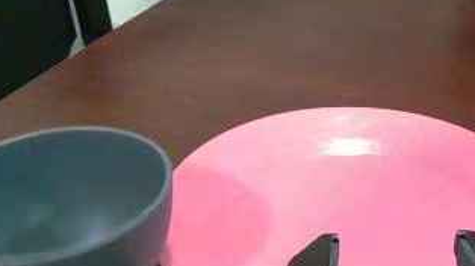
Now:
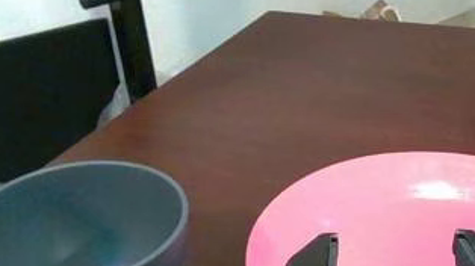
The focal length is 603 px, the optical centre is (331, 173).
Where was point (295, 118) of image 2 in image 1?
[244, 73]
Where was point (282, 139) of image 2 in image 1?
[228, 94]
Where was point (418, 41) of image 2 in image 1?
out of view
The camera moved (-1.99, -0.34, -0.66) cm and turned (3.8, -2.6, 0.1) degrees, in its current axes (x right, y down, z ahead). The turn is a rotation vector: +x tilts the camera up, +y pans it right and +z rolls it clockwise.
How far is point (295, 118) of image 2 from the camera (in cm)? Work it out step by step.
In image 1: (244, 73)
Lens distortion: small
Corrected for the turn = (244, 73) rotated by (-3.8, 2.6, -0.1) degrees = (272, 114)
Parallax in x = 272 − 295 = -23 px
Pixels from centre = 272 − 331 = -59 px
Depth = (focal length × move right − pixels from centre × move ahead) ÷ parallax = (603 × (-1.99) − (-59) × (-0.66)) ÷ (-23) = (-1199.97 − 38.94) ÷ (-23) = -1238.91 ÷ (-23) = 53.9 cm
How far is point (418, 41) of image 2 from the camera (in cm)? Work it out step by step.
In image 1: out of view, so can't triangulate
Depth by eye ≈ 72.2 cm
